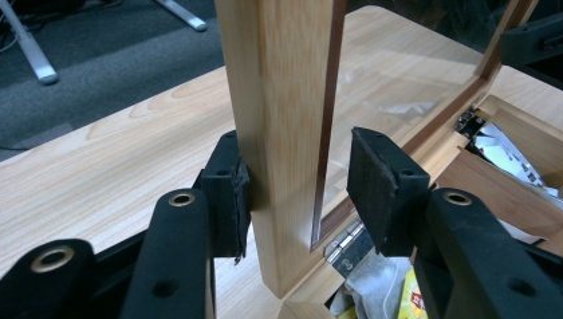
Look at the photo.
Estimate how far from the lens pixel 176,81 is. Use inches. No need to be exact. 53
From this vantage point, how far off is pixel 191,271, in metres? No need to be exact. 0.05
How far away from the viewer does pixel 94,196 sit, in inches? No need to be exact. 9
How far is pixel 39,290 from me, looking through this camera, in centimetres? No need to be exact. 5
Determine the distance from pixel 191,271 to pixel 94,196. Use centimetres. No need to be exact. 22
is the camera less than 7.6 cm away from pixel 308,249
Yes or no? No
